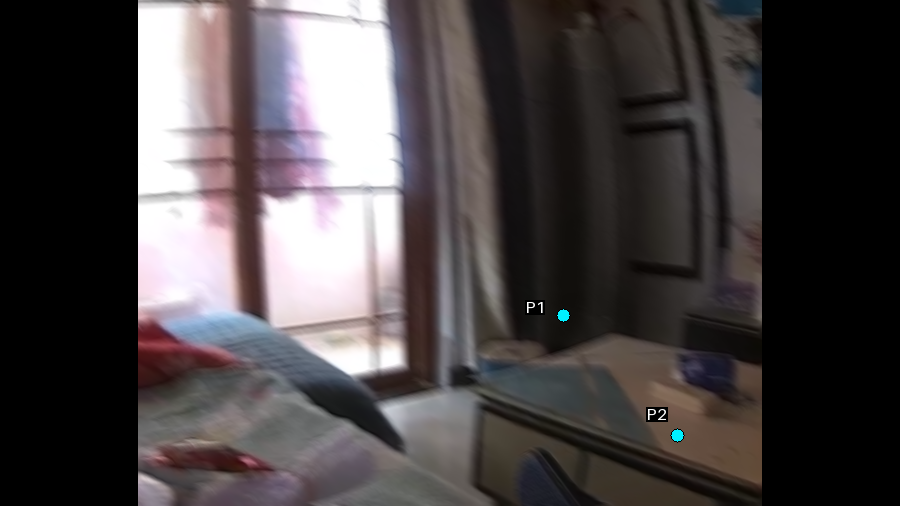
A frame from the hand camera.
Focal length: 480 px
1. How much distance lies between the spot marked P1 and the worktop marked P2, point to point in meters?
1.71
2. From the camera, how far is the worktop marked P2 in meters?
0.76
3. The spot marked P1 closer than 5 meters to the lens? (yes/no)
Yes.
